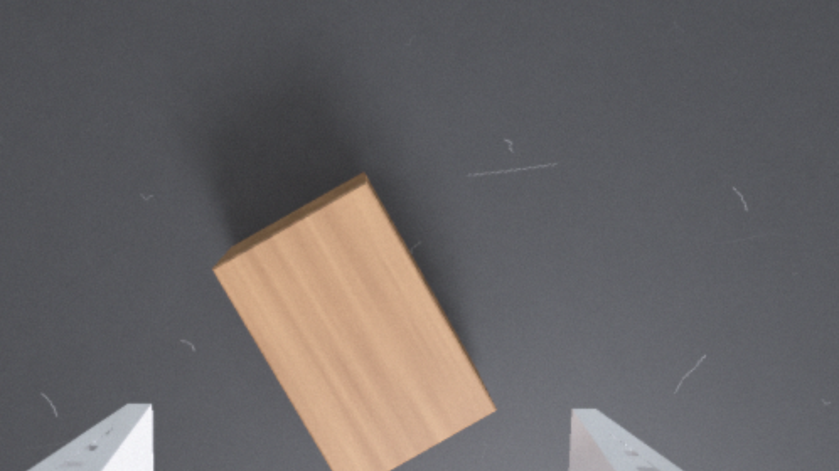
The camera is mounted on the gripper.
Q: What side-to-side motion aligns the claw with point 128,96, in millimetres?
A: Something like 66 millimetres left.
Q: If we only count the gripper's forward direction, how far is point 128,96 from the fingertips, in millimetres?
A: Something like 90 millimetres.
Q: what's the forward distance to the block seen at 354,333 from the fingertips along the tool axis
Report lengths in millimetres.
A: 57 millimetres ahead.
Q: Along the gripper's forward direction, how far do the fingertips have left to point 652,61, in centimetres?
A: About 9.4 centimetres, forward only.
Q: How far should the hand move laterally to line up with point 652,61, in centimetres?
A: Best guess: 8.2 centimetres right.
